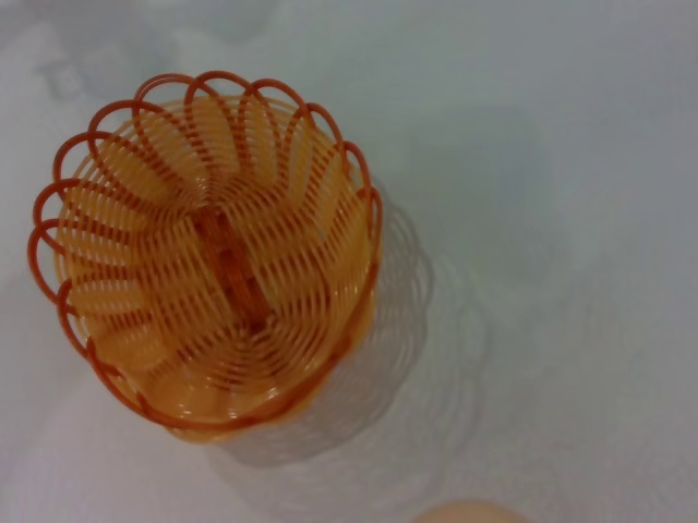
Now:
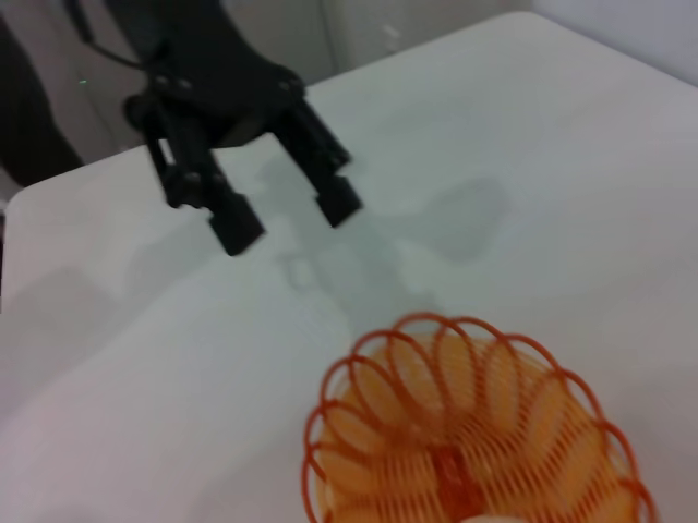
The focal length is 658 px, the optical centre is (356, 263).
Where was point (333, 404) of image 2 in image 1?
[73, 184]
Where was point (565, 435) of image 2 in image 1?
[316, 170]
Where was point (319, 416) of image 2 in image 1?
[53, 195]
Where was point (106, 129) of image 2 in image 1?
out of view
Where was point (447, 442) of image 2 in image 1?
[209, 205]
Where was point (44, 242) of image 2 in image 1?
out of view
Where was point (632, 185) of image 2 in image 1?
out of view
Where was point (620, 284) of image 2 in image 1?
[392, 36]
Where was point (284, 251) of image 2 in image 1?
[39, 59]
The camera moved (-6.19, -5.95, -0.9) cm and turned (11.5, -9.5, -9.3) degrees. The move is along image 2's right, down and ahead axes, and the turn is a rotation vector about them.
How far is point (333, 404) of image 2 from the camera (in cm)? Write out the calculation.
Match in image 1: (73, 184)
Lens distortion: small
Without the rotation = (73, 184) rotated by (-11.5, 9.5, 9.3) degrees = (201, 284)
Parallax in x = 201 - 333 = -132 px
Pixels from centre = 201 - 356 = -155 px
Depth = (focal length * move right - pixels from centre * move ahead) / parallax = (658 * (-6.19) - (-155) * (-0.9)) / (-132) = (-4073.02 - 139.5) / (-132) = -4212.52 / (-132) = 31.9 cm
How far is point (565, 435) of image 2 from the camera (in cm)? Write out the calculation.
Match in image 1: (316, 170)
Lens distortion: small
Without the rotation = (316, 170) rotated by (-11.5, 9.5, 9.3) degrees = (430, 306)
Parallax in x = 430 - 565 = -135 px
Pixels from centre = 430 - 356 = 74 px
Depth = (focal length * move right - pixels from centre * move ahead) / parallax = (658 * (-6.19) - 74 * (-0.9)) / (-135) = (-4073.02 - (-66.6)) / (-135) = -4006.42 / (-135) = 29.7 cm
